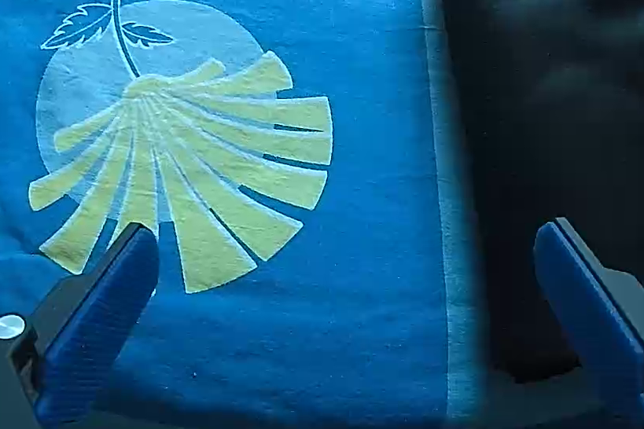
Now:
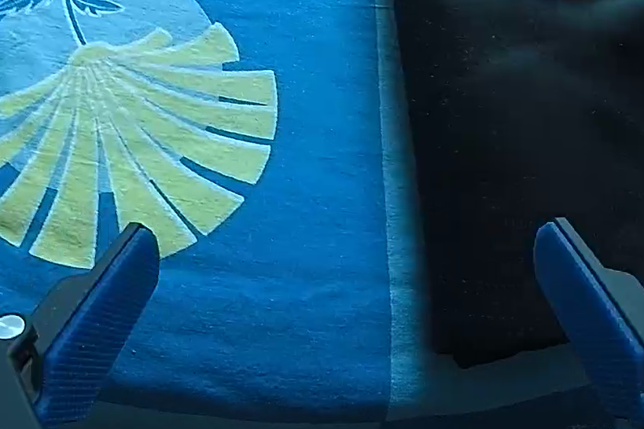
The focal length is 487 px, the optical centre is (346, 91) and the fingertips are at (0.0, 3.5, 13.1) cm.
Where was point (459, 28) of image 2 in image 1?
[511, 48]
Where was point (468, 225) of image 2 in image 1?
[522, 244]
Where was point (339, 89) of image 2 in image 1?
[391, 114]
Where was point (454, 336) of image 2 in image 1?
[511, 352]
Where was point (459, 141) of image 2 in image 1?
[512, 160]
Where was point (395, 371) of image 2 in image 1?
[451, 388]
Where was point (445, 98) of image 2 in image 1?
[496, 118]
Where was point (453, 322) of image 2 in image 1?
[510, 338]
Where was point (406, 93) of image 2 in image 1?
[461, 115]
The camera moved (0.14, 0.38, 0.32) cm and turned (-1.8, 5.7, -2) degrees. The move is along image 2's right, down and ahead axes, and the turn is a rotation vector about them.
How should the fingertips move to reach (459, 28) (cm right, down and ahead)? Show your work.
In image 1: (511, 48)
Lens distortion: too large to triangulate
Depth ~ 22.4 cm
Right of the camera = (x - centre x) * depth / focal length = (459 - 346) * 22.4 / 487 = 5.2 cm
Down from the camera = (y - centre y) * depth / focal length = (28 - 91) * 22.4 / 487 = -2.9 cm
From the fingertips = (right, down, depth) - fingertips = (5.2, -2.9, 22.4) - (0.0, 3.5, 13.1) = (5.2, -6.4, 9.3) cm
Is that point where the fingertips would close? no
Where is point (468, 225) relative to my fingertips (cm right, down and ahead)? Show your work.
In image 1: (522, 244)
Lens distortion: too large to triangulate
Depth ~ 17.6 cm
Right of the camera ~ 4.6 cm
Down from the camera ~ 5.1 cm
From the fingertips = (right, down, depth) - fingertips = (4.6, 5.1, 17.6) - (0.0, 3.5, 13.1) = (4.6, 1.6, 4.5) cm
Is that point where the fingertips would close? no
